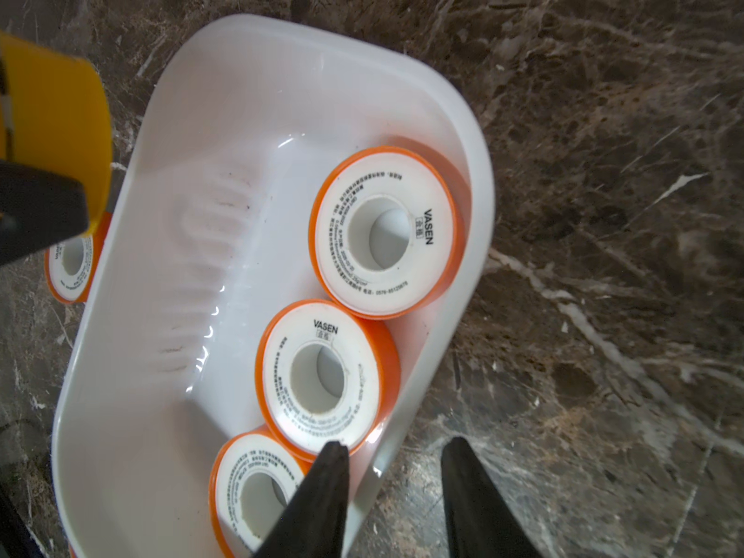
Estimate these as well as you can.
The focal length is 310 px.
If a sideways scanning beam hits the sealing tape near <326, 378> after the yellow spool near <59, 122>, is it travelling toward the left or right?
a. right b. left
a

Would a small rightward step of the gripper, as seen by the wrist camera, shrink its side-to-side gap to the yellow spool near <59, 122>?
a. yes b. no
b

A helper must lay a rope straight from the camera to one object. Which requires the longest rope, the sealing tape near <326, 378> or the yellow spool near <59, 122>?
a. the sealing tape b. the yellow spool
a

